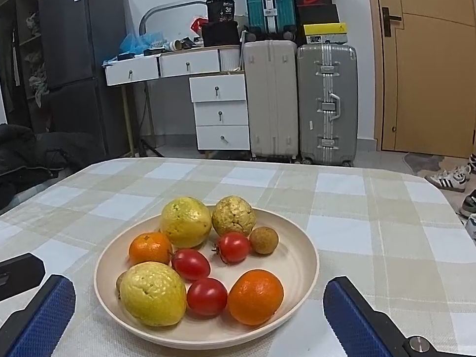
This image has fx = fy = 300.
Prompt: need distance the checked tablecloth near (357, 210) to the tan door near (426, 22)
Use inches. Return JSON.
Response: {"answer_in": 93.9}

Prompt: Which has the lower depth value, the large yellow guava near (153, 299) or the tan door near (426, 22)? Return JSON.
Response: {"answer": "large yellow guava"}

Prompt: closer to camera: the cherry tomato near (208, 296) or the checked tablecloth near (357, 210)? Return JSON.
Response: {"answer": "cherry tomato"}

Prompt: In three-dimensional space, how far apart are the mandarin near (255, 296) and the large yellow guava near (153, 299) in inches? Return JSON.
Response: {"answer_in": 2.9}

Prompt: The large yellow guava near (153, 299) — how wide is it in reality in inches? Return JSON.
Response: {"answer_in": 2.1}

Prompt: If you measured straight from the cherry tomato near (208, 296) to the small brown longan near (263, 240) with a ruler, what would you get in inches? Return JSON.
Response: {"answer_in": 3.9}

